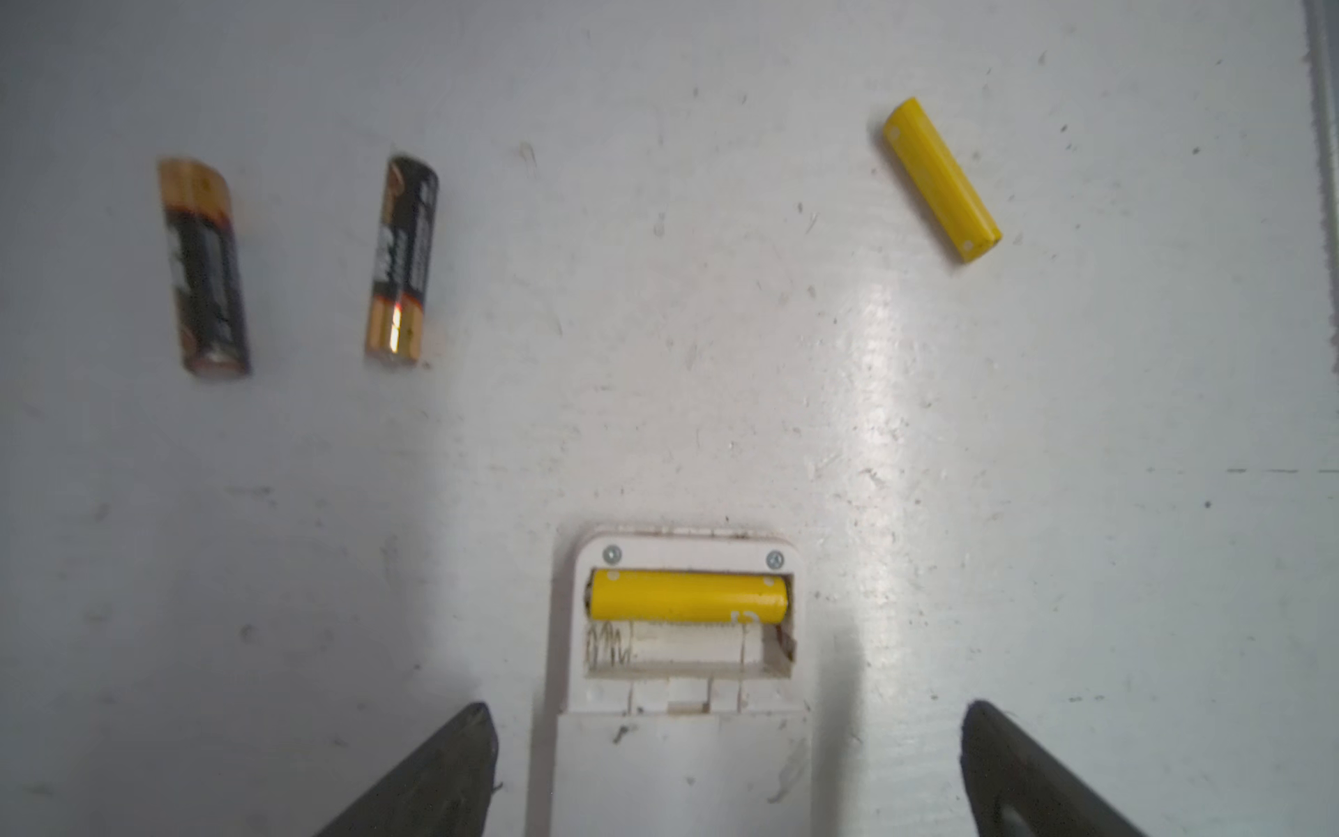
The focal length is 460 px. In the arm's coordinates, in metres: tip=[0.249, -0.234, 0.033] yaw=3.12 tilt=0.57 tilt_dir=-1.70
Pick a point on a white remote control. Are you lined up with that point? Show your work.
White remote control: at (681, 762)
Where the gripper would land: (715, 719)
Offset right in the image ≈ -0.008 m
Offset up in the image ≈ -0.007 m
Image right, in the arm's axes = (cos(yaw), sin(yaw)) = (cos(3.12), sin(3.12)) = (-1.000, 0.022)
Image up, in the arm's axes = (-sin(yaw), cos(yaw)) = (-0.022, -1.000)
Move = offset right × image right + offset up × image up = -0.008 × (-1.000, 0.022) + (-0.007) × (-0.022, -1.000) = (0.008, 0.007) m
Target = tip + move = (0.249, -0.234) + (0.008, 0.007) = (0.257, -0.227) m
Length of the move = √(0.008² + 0.007²) = 0.011 m
Lined up (within 0.02 m)? 0.011 < 0.02, so yes
